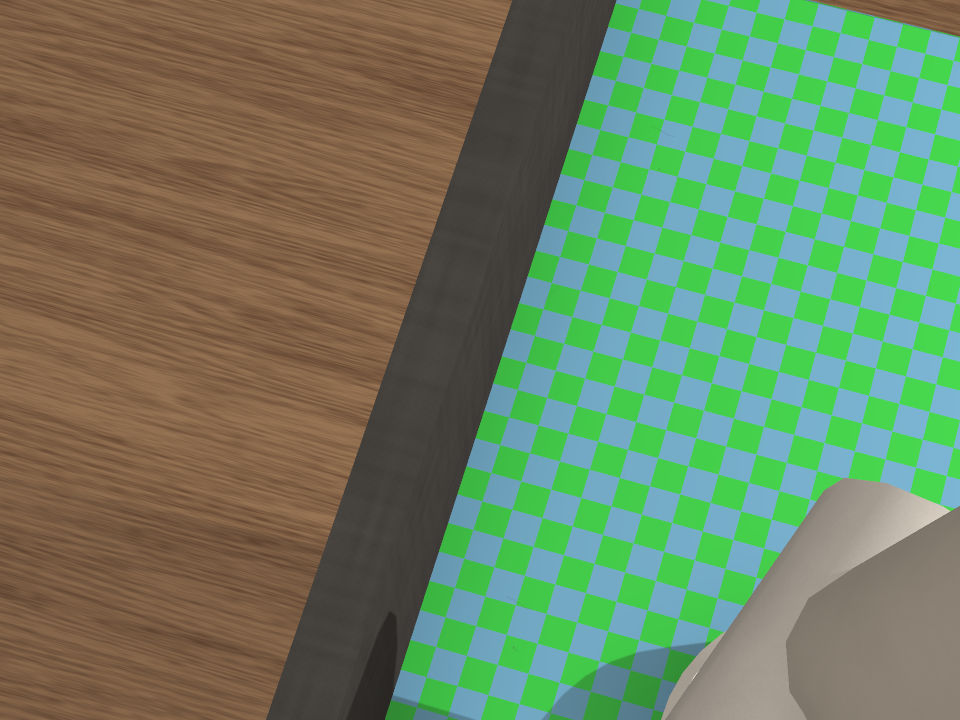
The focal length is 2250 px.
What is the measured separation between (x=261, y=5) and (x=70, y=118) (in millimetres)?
192

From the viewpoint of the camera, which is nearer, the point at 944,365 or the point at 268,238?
the point at 944,365

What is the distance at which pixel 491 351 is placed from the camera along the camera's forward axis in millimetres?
779

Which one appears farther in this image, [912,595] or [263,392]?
[263,392]

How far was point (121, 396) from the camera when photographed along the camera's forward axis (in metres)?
1.809

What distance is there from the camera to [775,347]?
2.658 ft

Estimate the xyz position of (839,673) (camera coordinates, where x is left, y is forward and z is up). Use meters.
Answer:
(-0.089, 0.554, -0.077)

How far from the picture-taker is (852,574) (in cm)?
57.1

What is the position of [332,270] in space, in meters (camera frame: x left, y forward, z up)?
(0.121, 1.848, 0.073)

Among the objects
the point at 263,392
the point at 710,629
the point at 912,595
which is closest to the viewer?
the point at 912,595

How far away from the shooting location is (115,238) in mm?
1863

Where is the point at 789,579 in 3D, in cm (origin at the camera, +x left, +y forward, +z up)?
(-8.5, 62.1, -6.1)

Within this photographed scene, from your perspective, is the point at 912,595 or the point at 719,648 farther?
the point at 719,648

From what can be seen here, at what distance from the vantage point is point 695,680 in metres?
0.629

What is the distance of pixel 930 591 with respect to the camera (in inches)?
19.42

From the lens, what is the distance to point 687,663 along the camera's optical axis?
766 mm

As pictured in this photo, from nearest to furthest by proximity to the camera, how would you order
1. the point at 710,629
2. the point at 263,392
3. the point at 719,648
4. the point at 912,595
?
the point at 912,595 → the point at 719,648 → the point at 710,629 → the point at 263,392

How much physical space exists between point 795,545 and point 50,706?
1.174m

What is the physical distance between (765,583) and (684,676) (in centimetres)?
10.5

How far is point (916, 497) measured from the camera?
2.019ft

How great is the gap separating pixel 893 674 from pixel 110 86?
149.0cm

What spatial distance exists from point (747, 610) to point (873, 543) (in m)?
0.042

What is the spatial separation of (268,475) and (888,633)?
4.226 ft
